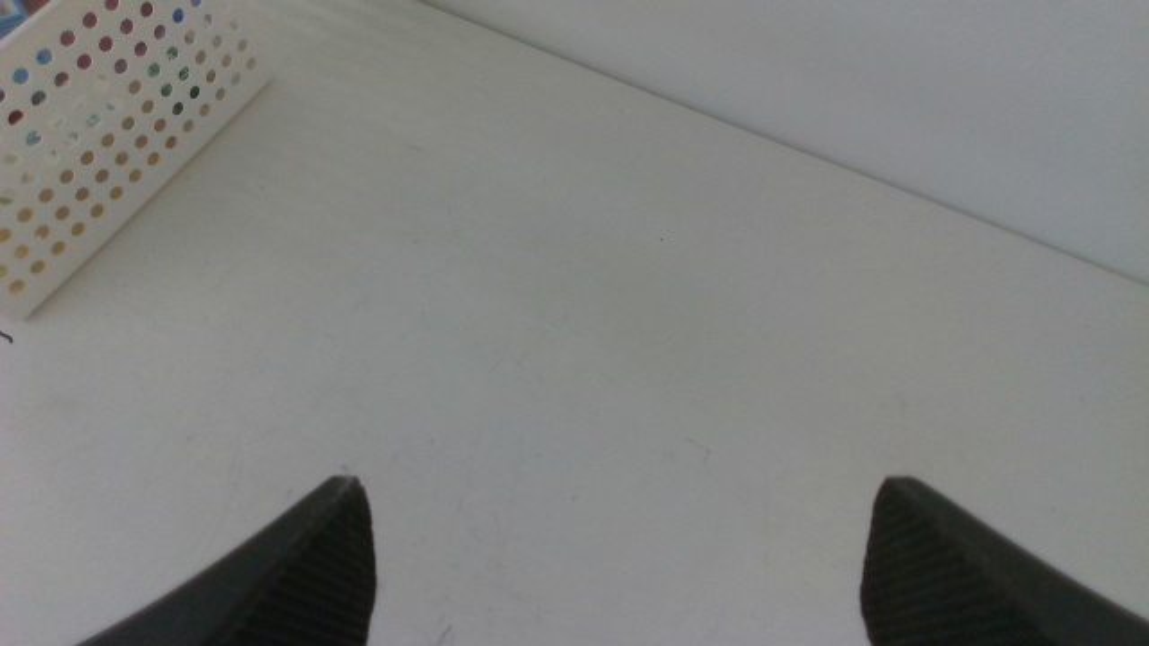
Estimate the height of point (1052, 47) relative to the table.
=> roughly 125mm
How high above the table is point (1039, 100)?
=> roughly 92mm
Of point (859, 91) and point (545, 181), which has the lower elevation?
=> point (545, 181)
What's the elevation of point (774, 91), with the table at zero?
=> roughly 31mm
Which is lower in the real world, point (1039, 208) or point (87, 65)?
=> point (1039, 208)
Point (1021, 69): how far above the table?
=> roughly 106mm
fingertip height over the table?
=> roughly 292mm
